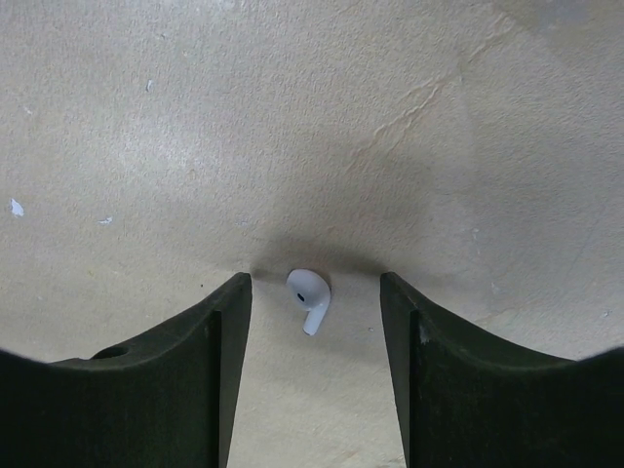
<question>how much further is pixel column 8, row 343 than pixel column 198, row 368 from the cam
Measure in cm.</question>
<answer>11.1</answer>
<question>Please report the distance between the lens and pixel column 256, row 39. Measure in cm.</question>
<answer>11.3</answer>
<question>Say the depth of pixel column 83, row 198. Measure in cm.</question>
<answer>14.6</answer>
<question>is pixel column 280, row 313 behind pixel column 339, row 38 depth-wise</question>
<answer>Yes.</answer>
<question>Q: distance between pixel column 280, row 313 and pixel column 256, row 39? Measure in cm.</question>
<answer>10.6</answer>
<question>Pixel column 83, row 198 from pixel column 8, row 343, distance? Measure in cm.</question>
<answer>10.9</answer>
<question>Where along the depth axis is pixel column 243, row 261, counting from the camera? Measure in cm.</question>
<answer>15.4</answer>
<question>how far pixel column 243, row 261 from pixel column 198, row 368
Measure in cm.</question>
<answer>7.3</answer>
